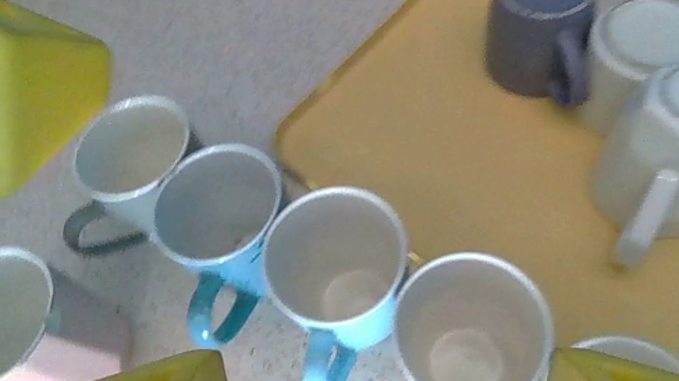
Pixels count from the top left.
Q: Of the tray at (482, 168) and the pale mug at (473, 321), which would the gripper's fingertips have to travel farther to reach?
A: The tray.
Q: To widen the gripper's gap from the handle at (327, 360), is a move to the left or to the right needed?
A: Right.
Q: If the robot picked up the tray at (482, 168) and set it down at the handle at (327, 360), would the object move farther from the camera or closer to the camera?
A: Closer.
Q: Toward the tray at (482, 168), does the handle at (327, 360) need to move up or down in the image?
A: Up.
